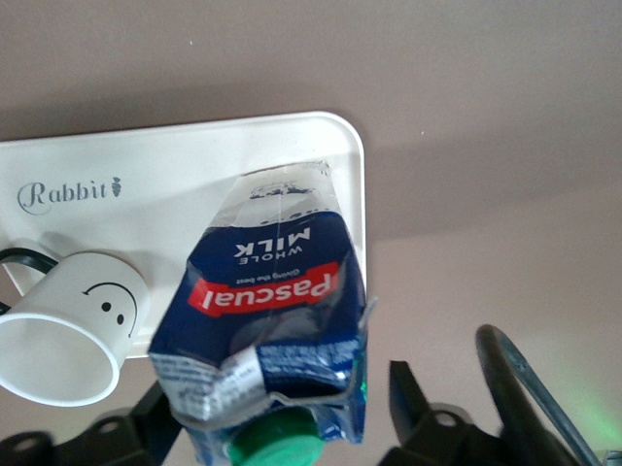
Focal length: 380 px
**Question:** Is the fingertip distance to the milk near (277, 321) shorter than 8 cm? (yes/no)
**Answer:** Yes.

